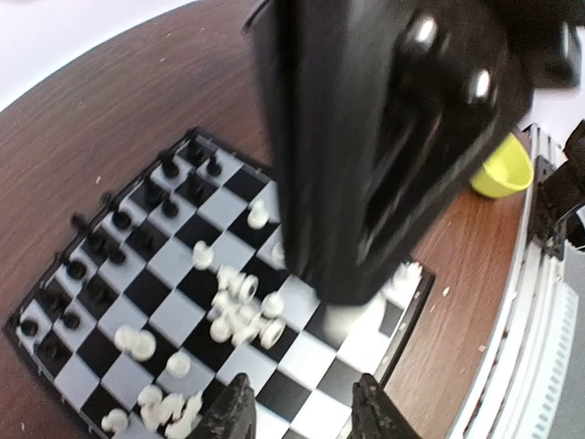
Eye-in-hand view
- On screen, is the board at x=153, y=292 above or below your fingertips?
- Above.
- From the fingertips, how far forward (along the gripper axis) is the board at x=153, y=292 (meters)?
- ~0.111 meters.
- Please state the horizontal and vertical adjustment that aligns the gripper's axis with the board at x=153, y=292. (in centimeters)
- Left by 11.5 centimeters / down by 4.6 centimeters.
